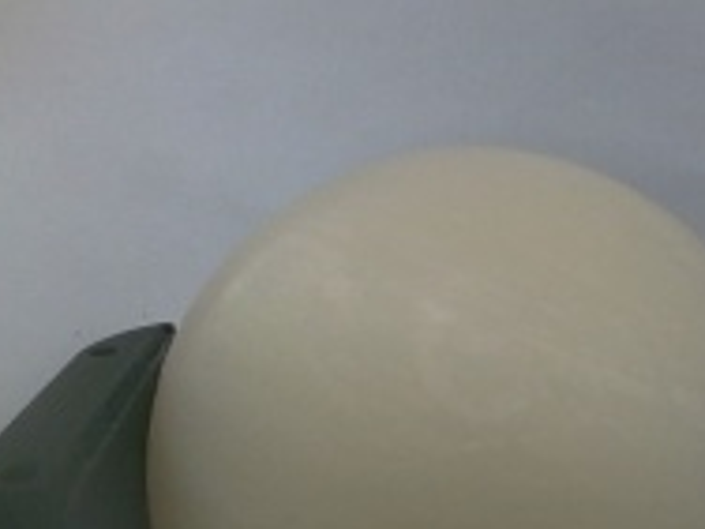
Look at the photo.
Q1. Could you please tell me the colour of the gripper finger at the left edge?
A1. Dark greyish green

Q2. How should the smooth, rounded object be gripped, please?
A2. Gently, from opposite sides, so it doesn't slip

Q3. which of the surface at [185, 463] and the surface at [159, 65] does the camera see from farther away
A3. The surface at [159, 65]

Q4. Pick the farther one: the surface at [335, 91] or the surface at [316, 403].
A4. The surface at [335, 91]

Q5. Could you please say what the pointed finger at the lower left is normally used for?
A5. It is normally used with another finger to grasp and hold objects.

